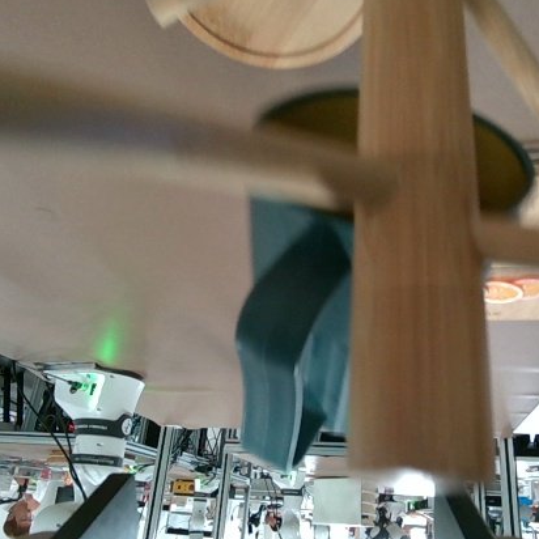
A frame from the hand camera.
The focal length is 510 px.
In its own frame, the gripper should go toward the teal handle near [288, 348] by 3mm right and 54mm up.
The arm brings its fingertips to the cup near [293, 308] by translating the gripper 4mm right, 66mm up and 19mm back.
Measured from the fingertips, the central post near [417, 229] is 107mm away.
